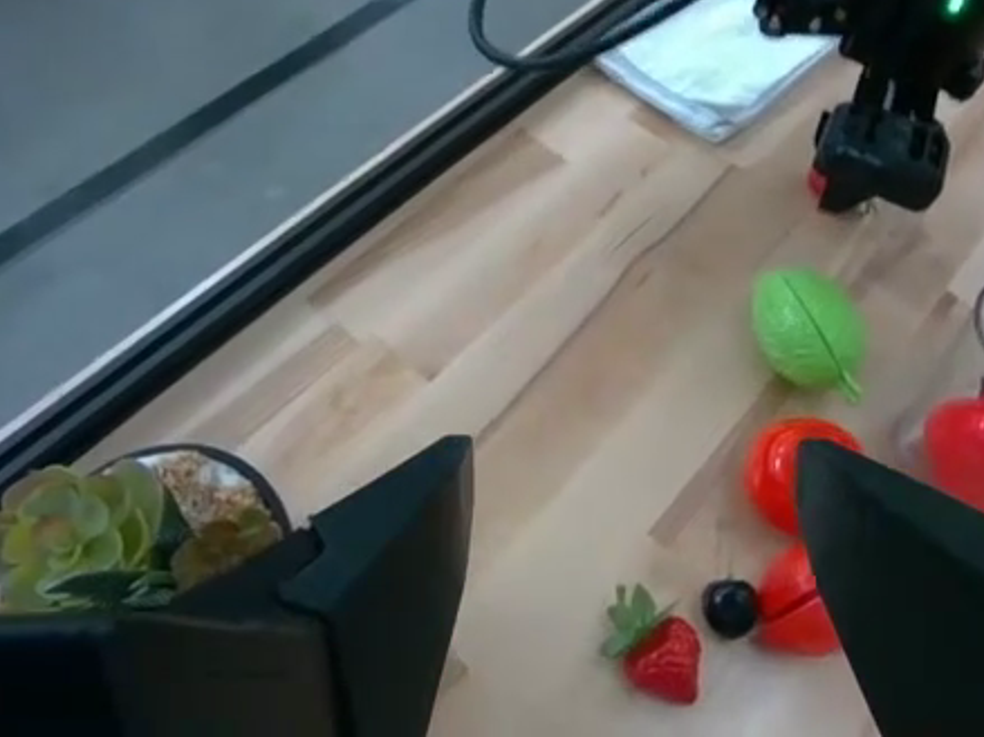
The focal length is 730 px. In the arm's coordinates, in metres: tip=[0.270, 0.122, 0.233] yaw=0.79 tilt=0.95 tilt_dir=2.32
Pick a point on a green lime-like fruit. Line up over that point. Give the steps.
Green lime-like fruit: pixel (808, 325)
Going straight down, the gripper lands at: (567, 700)
Gap right in the image ≈ 0.110 m
Gap up in the image ≈ 0.154 m
Image right, in the arm's axes = (cos(yaw), sin(yaw)) = (cos(0.79), sin(0.79)) = (0.704, 0.710)
Image up, in the arm's axes = (-sin(yaw), cos(yaw)) = (-0.710, 0.704)
Move = gap right * image right + gap up * image up = 0.110 * (0.704, 0.710) + 0.154 * (-0.710, 0.704) = (-0.032, 0.187) m
Target = tip + move = (0.270, 0.122) + (-0.032, 0.187) = (0.238, 0.309) m
Distance to move = sqrt((-0.032)^2 + 0.187^2) = 0.190 m
Lined up to begin with (within 0.02 m)? 0.190 >= 0.02, so no
